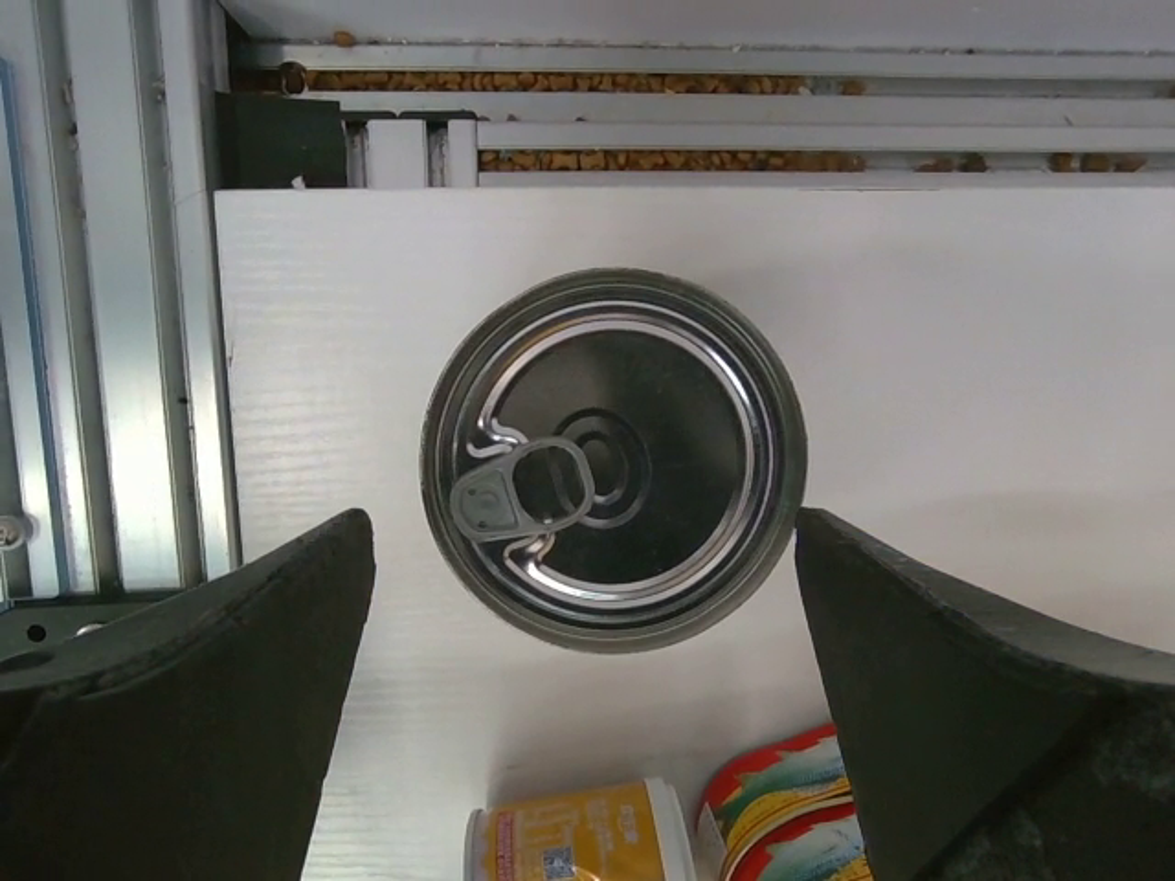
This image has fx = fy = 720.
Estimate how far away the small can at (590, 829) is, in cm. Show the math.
True size ≈ 7.5 cm
Opposite edges: (469, 829), (685, 829)
Apparent size = 685 − 469 = 216 px
Distance from the camera = focal length × true size / apparent size = 720 × 7.5 / 216 = 25.0 cm
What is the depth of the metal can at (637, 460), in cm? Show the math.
True size ≈ 8.5 cm
Opposite edges: (423, 460), (805, 460)
Apparent size = 805 − 423 = 382 px
Distance from the camera = focal length × true size / apparent size = 720 × 8.5 / 382 = 16.0 cm
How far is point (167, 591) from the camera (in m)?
0.26
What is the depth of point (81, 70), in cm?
23.8
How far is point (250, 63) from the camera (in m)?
0.29
